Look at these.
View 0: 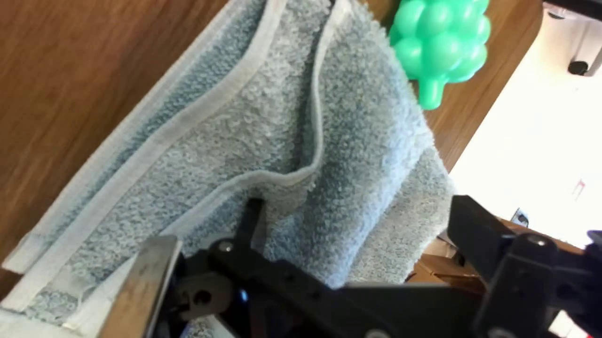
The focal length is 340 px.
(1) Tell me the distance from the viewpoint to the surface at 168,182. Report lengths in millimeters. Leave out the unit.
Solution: 129
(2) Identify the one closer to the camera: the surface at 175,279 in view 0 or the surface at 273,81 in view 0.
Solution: surface at 175,279 in view 0
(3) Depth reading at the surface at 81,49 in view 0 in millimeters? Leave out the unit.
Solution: 109
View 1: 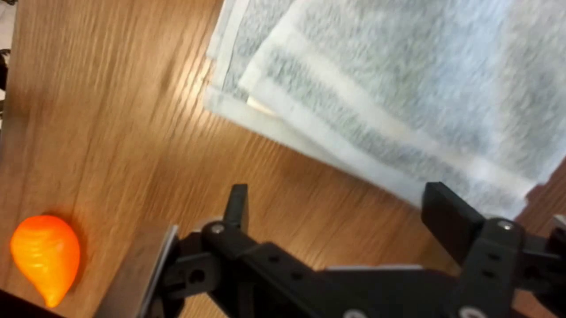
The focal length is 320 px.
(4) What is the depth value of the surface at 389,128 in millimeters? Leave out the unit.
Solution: 173
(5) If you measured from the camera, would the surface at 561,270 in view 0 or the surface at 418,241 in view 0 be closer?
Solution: surface at 561,270 in view 0
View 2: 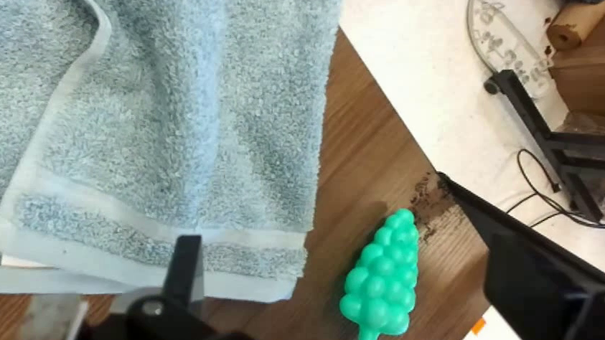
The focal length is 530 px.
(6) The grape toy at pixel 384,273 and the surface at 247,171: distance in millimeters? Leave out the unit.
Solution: 92
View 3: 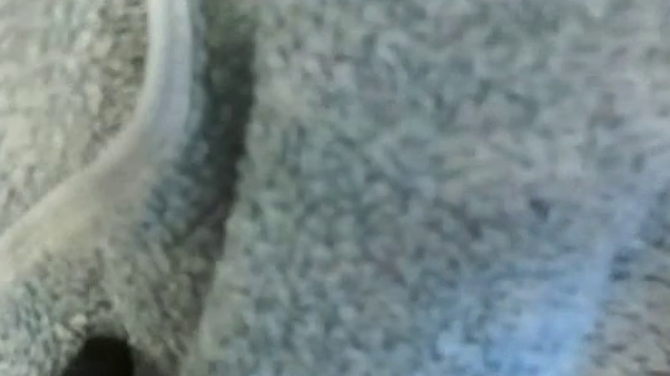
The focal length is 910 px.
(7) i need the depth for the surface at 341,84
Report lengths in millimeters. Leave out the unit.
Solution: 127
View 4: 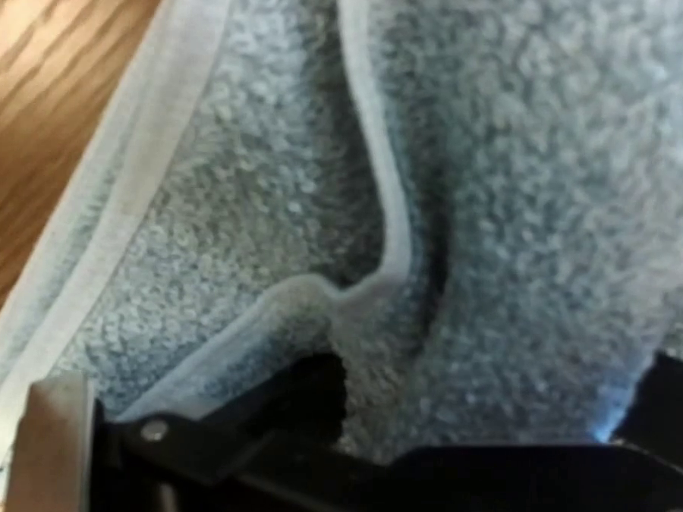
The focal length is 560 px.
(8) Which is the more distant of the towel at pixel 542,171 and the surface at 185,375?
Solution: surface at 185,375
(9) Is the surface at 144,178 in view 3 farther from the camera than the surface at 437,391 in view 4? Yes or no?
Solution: yes
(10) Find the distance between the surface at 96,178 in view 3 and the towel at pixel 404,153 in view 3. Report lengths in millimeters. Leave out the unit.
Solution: 48
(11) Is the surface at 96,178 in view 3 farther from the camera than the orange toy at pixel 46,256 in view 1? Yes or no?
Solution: no
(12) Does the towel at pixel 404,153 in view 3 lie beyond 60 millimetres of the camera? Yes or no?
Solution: yes
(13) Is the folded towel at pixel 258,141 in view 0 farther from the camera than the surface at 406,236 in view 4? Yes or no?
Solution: yes
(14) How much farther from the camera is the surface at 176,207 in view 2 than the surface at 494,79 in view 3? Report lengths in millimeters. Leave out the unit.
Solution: 127
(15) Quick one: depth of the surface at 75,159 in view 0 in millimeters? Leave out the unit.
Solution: 121
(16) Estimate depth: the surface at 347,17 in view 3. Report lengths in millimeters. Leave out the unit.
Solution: 125
